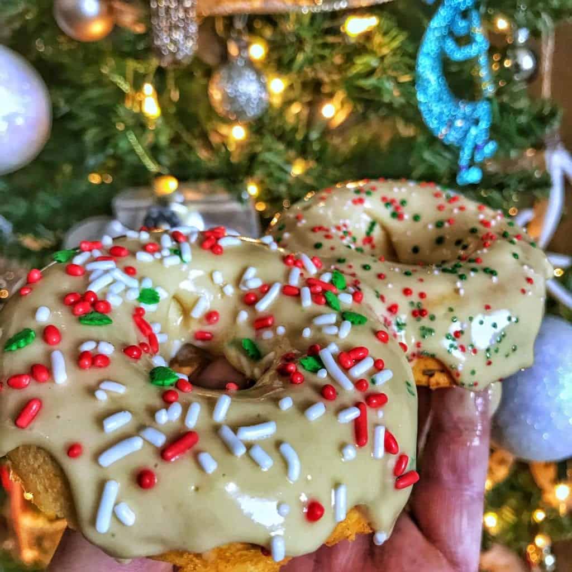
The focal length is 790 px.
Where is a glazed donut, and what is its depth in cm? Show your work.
Location: (430, 272)
Edge pixels: (306, 195), (533, 339)
Size in the image = sqrt((533 - 306)**2 + (339 - 195)**2) = 269 px
Real size ~ 6.8 cm
Distance from the camera = focal length * real size / size in the image = 790 * 6.8 / 269 = 20.0 cm
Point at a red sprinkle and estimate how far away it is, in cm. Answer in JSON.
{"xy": [361, 425], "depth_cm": 15.7}
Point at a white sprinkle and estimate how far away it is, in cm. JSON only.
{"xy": [106, 506], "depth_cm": 14.5}
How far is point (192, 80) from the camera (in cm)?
28.0
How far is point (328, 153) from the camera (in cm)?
27.6
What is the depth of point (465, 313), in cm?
19.3
